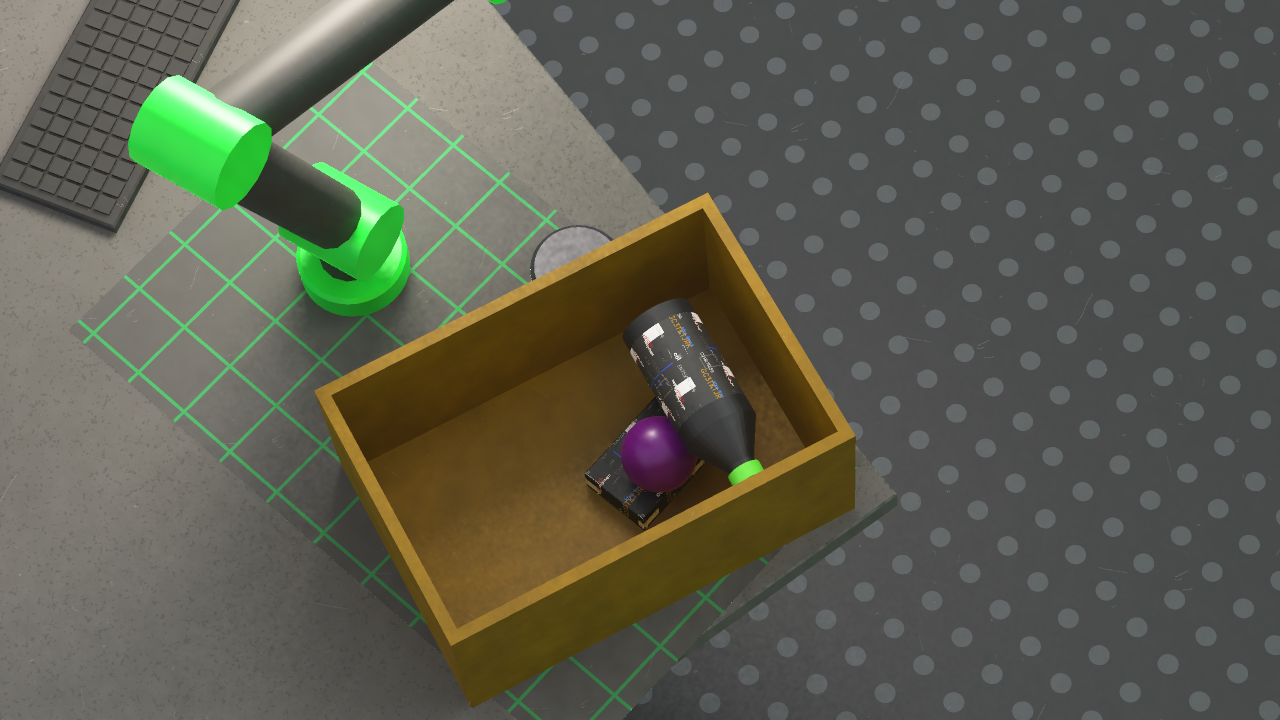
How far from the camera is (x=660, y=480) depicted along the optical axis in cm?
292.0

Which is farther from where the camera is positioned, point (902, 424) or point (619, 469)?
point (902, 424)

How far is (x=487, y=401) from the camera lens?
9.978 feet

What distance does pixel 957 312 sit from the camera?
3.939 m

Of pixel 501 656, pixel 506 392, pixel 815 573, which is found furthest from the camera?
pixel 815 573

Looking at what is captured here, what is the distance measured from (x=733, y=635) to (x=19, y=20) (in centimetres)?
110.0

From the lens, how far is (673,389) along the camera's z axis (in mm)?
2892

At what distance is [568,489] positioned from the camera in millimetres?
3004

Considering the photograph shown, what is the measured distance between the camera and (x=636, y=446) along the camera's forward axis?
2.919 m

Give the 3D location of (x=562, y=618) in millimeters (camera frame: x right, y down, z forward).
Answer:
(-65, 218, 2852)

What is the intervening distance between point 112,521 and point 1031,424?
1.261 m

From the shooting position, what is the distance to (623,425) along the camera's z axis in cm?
302.5

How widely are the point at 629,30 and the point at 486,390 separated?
117.7 cm

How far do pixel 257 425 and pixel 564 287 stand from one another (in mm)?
331

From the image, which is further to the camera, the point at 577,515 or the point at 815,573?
the point at 815,573

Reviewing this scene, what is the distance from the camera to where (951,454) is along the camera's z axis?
387.0 centimetres

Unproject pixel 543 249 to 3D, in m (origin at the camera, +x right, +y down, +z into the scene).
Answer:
(-0.087, -0.100, 3.063)
